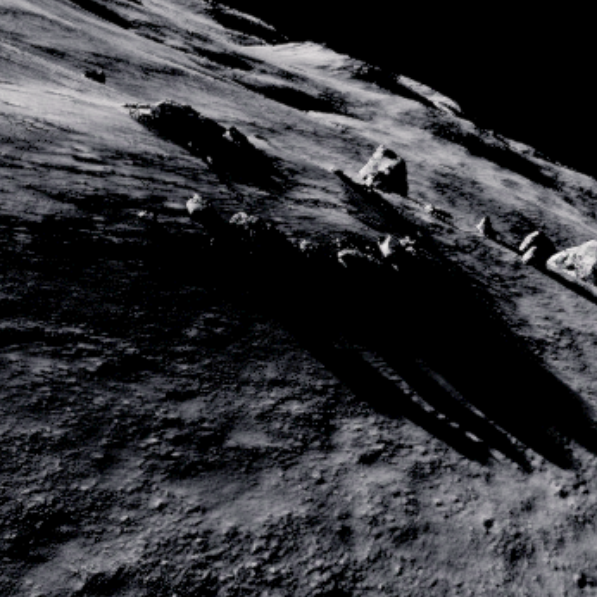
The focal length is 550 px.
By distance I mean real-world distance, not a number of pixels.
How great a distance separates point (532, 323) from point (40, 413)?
21.4 metres

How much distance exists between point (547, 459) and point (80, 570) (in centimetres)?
1194

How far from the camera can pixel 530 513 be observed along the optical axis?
1231 cm

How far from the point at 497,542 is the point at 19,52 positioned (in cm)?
3031

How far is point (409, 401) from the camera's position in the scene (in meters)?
14.8

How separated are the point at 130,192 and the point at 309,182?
10.4 metres

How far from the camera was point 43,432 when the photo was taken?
30.5 feet

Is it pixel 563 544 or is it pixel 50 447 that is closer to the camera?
pixel 50 447

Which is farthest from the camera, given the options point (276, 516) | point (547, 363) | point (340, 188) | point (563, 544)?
point (340, 188)

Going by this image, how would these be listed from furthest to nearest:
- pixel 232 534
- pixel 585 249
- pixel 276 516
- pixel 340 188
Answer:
1. pixel 585 249
2. pixel 340 188
3. pixel 276 516
4. pixel 232 534

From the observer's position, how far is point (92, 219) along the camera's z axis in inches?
619

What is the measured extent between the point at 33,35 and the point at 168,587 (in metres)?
74.7

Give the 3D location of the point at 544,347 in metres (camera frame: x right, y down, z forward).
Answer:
(10.72, 2.14, 22.62)

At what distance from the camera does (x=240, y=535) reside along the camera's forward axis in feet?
29.8

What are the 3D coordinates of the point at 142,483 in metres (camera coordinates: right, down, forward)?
(-2.29, 2.83, 9.28)

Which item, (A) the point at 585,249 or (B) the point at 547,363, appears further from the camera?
(A) the point at 585,249

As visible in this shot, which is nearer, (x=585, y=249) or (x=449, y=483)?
(x=449, y=483)

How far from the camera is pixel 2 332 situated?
1086 cm

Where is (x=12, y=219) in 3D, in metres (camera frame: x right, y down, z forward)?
(-6.52, -1.91, 14.24)

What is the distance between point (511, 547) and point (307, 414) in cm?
506

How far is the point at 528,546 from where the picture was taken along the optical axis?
11274 millimetres

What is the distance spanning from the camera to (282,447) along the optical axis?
11318 millimetres

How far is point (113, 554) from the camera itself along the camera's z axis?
318 inches
